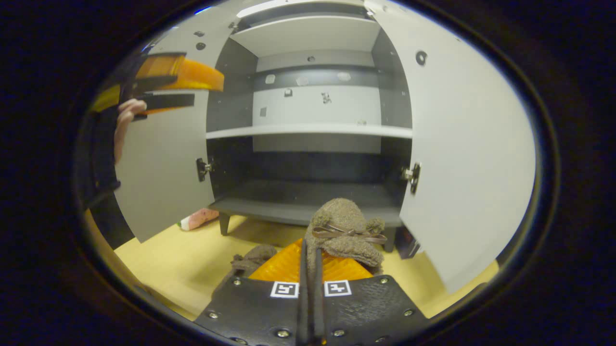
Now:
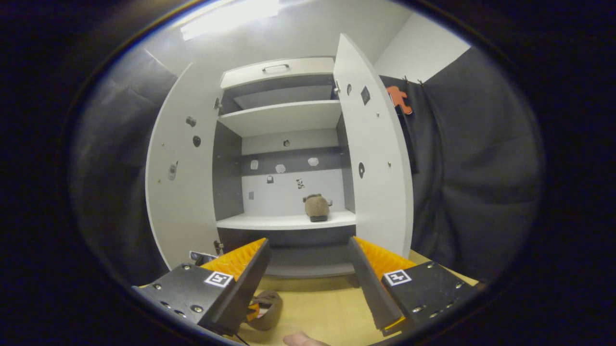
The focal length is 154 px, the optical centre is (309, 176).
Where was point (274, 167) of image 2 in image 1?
[294, 81]
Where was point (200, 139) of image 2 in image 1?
[205, 45]
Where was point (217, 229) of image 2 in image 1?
[206, 142]
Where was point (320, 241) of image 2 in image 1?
[344, 176]
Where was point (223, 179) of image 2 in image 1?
[227, 89]
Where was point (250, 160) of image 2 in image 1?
[265, 75]
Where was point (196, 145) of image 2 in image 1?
[199, 48]
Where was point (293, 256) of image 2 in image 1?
[307, 190]
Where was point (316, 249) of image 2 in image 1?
[340, 184]
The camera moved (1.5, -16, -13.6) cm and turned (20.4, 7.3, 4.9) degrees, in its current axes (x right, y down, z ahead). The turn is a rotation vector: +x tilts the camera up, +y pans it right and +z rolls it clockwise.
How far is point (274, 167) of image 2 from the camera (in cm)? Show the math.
Match in image 1: (294, 81)
Lens distortion: too large to triangulate
Estimated depth ≈ 72.3 cm
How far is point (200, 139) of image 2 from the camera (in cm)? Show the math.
Match in image 1: (205, 45)
Lens distortion: too large to triangulate
Estimated depth ≈ 38.6 cm
